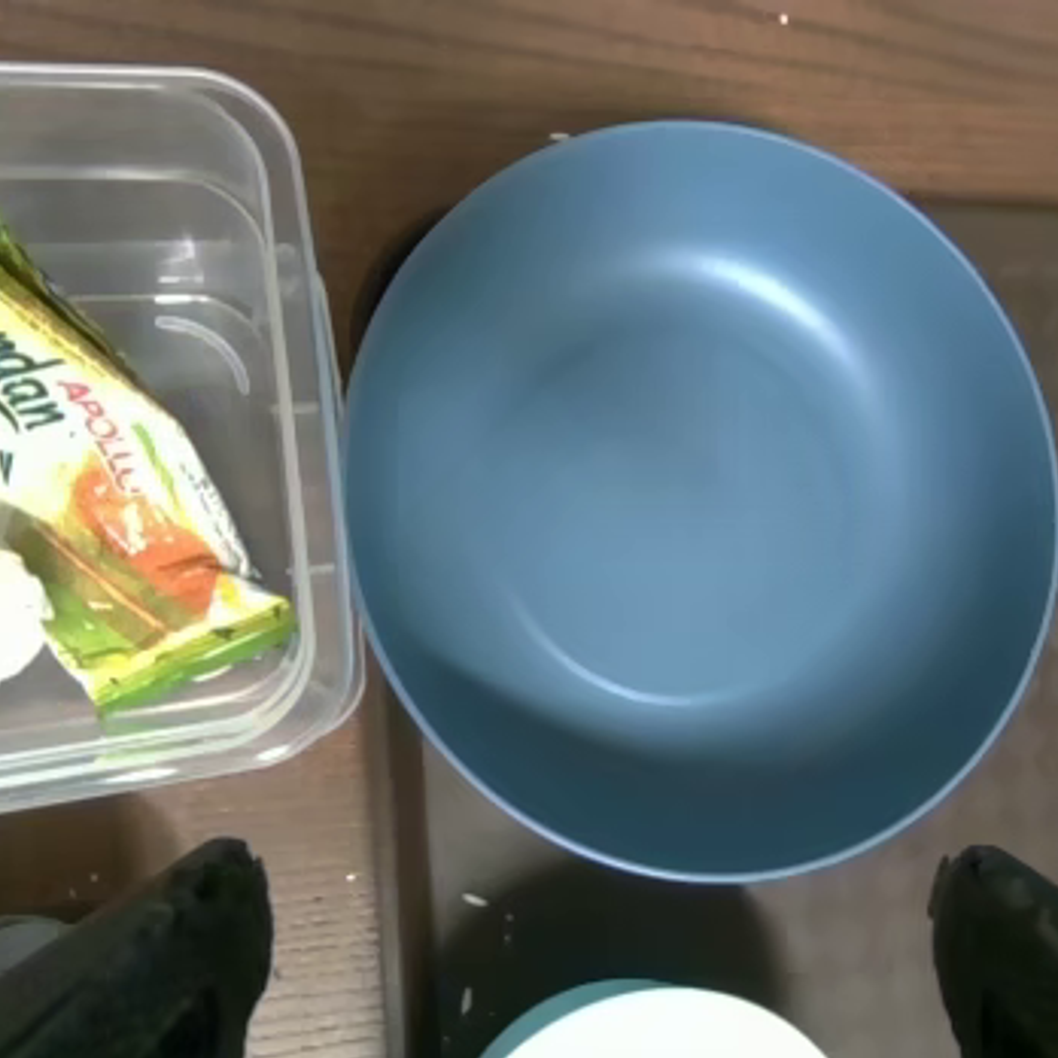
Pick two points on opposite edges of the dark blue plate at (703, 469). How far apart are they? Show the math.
Physical size ≈ 20.1 cm
Edge pixels: (703, 126), (703, 880)
Apparent size = 880 - 126 = 754 px
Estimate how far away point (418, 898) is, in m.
0.275
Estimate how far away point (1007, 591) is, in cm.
28.6
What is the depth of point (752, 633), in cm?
30.7
